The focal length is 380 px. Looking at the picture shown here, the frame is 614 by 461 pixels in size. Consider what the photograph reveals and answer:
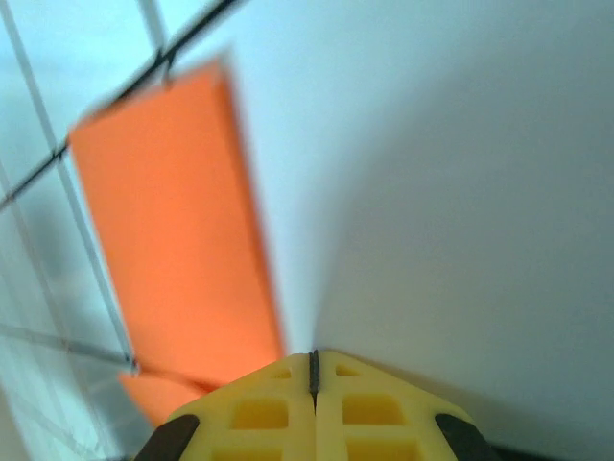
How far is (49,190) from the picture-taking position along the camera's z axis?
0.610 feet

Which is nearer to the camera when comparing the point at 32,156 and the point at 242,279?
the point at 242,279

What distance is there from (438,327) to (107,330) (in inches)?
6.81

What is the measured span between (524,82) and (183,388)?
14.2cm

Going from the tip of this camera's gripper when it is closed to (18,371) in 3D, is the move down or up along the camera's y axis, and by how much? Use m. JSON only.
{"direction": "down", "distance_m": 0.111}

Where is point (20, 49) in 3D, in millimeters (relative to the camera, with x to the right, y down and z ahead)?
(-122, -79, 160)

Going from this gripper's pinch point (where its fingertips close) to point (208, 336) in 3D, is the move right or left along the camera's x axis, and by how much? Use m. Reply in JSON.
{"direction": "left", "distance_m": 0.034}

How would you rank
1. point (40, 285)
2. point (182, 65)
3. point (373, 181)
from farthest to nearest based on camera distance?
point (40, 285)
point (182, 65)
point (373, 181)

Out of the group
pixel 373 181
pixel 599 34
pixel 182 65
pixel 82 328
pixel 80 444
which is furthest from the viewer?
pixel 80 444

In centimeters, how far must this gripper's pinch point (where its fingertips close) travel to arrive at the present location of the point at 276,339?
1.5

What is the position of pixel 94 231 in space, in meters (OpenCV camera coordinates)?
(-0.090, -0.001, 0.161)

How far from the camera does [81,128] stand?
0.454 feet

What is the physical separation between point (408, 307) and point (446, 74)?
0.042m

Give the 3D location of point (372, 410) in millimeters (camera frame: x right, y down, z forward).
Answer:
(13, 34, 72)

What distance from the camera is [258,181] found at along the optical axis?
0.091 meters

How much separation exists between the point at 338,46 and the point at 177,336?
0.113 metres

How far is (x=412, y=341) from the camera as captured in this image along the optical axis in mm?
76

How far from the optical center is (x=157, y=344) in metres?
0.152

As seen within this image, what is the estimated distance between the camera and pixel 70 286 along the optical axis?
20.8cm

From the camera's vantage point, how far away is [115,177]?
0.132 m

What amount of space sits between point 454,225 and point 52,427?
0.455 meters

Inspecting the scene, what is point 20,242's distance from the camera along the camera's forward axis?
0.249 m

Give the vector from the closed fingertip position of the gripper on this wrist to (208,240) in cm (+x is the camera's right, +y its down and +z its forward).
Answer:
(-3.0, -3.3, 1.5)

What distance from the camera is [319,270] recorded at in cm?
8.7

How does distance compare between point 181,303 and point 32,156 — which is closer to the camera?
point 181,303

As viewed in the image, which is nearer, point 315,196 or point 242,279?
point 315,196

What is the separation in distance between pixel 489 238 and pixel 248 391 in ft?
0.168
